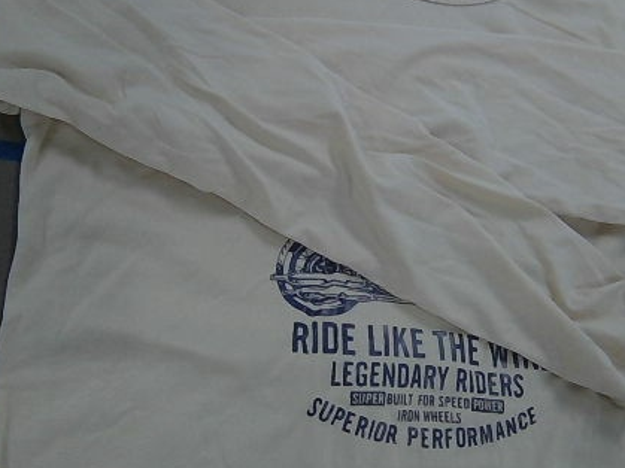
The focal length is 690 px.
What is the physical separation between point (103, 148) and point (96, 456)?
0.504 ft

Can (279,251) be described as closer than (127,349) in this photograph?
No

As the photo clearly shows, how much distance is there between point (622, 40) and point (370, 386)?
0.316 metres

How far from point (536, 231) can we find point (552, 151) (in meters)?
0.060

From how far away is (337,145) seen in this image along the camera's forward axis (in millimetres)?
398

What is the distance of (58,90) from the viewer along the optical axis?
1.156 feet

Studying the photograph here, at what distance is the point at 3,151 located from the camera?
1.151 ft

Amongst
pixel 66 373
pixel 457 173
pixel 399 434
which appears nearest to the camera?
pixel 66 373

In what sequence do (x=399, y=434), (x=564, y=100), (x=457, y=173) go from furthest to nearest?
1. (x=564, y=100)
2. (x=457, y=173)
3. (x=399, y=434)

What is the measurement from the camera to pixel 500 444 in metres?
0.368

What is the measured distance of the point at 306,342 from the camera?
0.356 meters

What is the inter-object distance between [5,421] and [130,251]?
0.095 m

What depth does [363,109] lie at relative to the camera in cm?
41.1

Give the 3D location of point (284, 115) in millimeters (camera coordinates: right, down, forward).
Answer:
(-16, -67, 395)

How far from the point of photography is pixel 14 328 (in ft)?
1.064

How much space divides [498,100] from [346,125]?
11.0 centimetres

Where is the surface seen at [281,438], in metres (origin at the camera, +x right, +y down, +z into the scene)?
(-0.015, 0.100, 0.338)

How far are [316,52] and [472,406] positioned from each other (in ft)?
0.729

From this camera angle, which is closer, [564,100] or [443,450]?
[443,450]

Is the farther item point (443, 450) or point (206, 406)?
point (443, 450)

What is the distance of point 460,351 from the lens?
0.379 m

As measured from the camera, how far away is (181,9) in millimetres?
400

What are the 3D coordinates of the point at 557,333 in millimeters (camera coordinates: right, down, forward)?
(137, 56, 383)
